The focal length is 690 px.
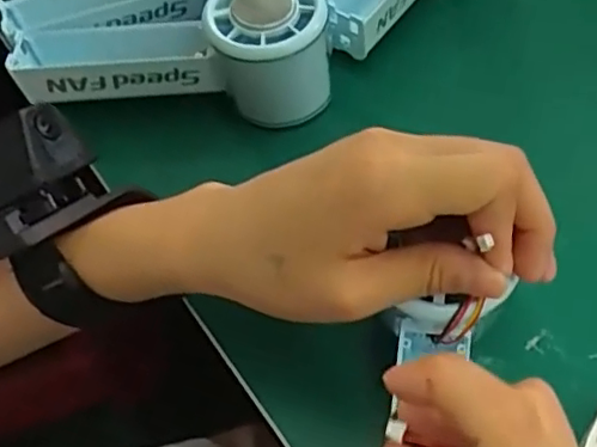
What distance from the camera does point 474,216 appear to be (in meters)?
0.204

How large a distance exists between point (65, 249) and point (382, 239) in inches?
5.15

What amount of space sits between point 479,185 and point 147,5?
0.238 metres

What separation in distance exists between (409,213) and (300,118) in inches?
6.16

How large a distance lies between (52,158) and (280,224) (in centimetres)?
9.1

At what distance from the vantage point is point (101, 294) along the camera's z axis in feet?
0.927

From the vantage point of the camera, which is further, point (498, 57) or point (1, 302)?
point (498, 57)

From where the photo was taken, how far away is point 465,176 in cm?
20.0

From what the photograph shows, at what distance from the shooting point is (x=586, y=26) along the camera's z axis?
0.427 m

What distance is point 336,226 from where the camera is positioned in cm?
21.3

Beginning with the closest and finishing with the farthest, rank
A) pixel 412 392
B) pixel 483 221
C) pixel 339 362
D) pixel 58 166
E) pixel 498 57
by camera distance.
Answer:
pixel 412 392 → pixel 483 221 → pixel 58 166 → pixel 339 362 → pixel 498 57

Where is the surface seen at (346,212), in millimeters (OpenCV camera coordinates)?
(15, -4, 210)

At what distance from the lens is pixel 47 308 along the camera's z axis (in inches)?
11.40

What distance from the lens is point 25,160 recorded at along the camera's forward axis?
10.15 inches

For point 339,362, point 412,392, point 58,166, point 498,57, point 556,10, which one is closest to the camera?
point 412,392

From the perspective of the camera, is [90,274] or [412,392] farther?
[90,274]

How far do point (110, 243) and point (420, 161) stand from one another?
132 mm

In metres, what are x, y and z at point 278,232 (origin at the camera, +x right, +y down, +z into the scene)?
(-0.006, 0.002, 0.227)

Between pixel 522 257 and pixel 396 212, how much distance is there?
0.170 ft

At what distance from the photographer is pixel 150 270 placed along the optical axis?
26.3cm

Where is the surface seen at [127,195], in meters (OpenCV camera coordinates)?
(-0.069, -0.012, 0.296)

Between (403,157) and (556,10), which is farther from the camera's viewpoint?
(556,10)

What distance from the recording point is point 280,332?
12.10 inches
